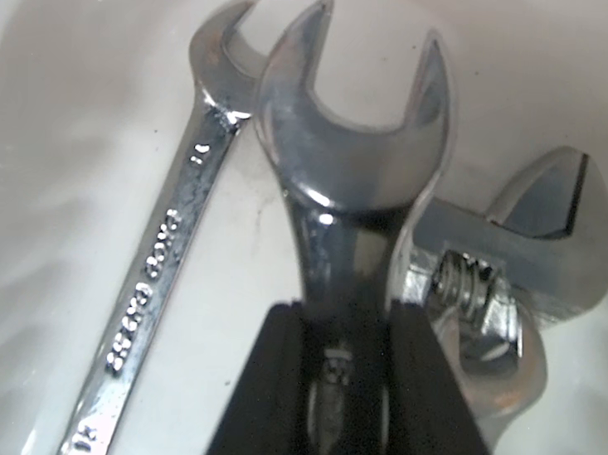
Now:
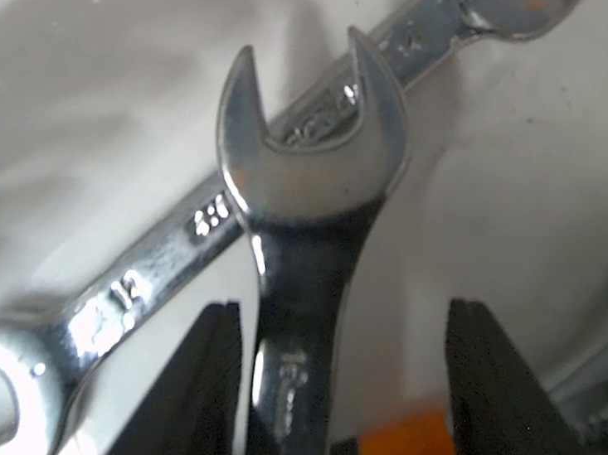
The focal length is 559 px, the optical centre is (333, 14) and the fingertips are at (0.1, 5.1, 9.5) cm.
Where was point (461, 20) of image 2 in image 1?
[226, 122]
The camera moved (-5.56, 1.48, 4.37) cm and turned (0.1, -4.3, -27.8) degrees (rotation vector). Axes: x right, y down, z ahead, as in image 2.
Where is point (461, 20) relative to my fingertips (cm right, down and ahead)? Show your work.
Match in image 1: (226, 122)
Lens distortion: small
With the camera's turn undone = (226, 122) rotated by (-0.1, 4.3, 27.8) degrees = (230, 70)
Disparity in x = 230 - 461 = -231 px
Pixels from centre = 230 - 333 = -103 px
Depth = (focal length * move right - pixels from centre * move ahead) / disparity = (559 * (-5.56) - (-103) * 4.37) / (-231) = (-3108.04 - (-450.11)) / (-231) = -2657.93 / (-231) = 11.5 cm
Right of the camera = (x - centre x) * depth / focal length = (461 - 333) * 11.5 / 559 = 2.6 cm
Down from the camera = (y - centre y) * depth / focal length = (20 - 14) * 11.5 / 559 = 0.1 cm
From the fingertips = (right, down, depth) - fingertips = (2.6, 0.1, 11.5) - (0.1, 5.1, 9.5) = (2.5, -5.0, 2.0) cm
If I closed now, would that point be between the fingertips? no
